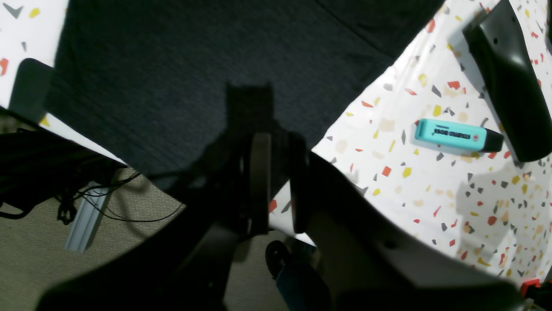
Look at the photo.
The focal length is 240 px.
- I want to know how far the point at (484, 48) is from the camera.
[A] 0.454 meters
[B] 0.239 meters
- B
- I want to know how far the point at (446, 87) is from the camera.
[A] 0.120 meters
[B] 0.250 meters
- B
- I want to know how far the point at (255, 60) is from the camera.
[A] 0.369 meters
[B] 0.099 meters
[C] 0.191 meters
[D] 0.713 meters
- C
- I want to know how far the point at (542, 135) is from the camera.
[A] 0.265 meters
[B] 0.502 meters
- A
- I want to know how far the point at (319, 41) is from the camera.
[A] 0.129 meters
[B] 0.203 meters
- B
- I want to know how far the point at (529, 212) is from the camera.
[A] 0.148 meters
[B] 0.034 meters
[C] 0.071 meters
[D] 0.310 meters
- D
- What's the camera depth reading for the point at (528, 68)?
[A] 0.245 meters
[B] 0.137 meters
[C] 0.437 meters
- A
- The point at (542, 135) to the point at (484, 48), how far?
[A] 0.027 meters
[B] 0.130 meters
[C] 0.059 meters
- B
